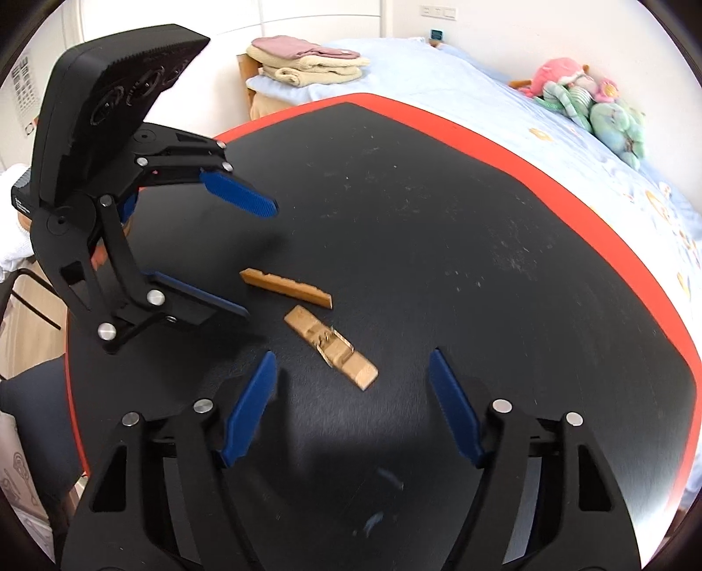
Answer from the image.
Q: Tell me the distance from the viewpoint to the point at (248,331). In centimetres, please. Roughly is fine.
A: 14 centimetres
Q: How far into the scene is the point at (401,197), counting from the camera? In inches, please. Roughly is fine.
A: 8 inches
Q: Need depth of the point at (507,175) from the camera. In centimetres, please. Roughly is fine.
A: 23 centimetres
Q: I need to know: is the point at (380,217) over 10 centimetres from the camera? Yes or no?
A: yes
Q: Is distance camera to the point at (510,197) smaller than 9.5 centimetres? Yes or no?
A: no
